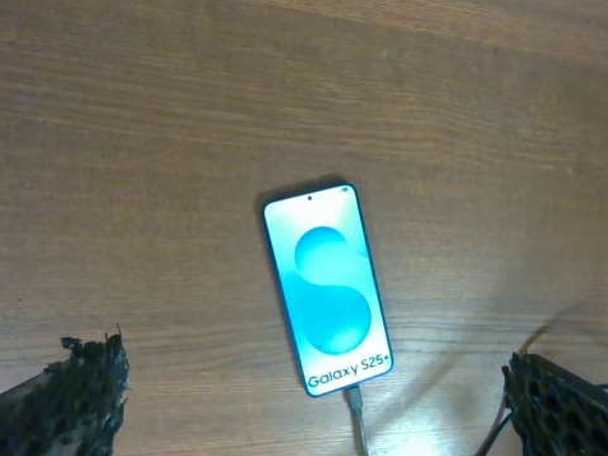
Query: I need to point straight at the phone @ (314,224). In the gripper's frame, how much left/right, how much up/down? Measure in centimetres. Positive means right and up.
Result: (-0.8, -6.5)
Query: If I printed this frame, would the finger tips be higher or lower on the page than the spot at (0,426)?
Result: higher
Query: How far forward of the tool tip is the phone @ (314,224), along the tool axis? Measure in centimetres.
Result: 21.3
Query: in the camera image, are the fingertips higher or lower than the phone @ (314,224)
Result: lower
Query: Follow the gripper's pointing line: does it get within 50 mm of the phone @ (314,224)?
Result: no
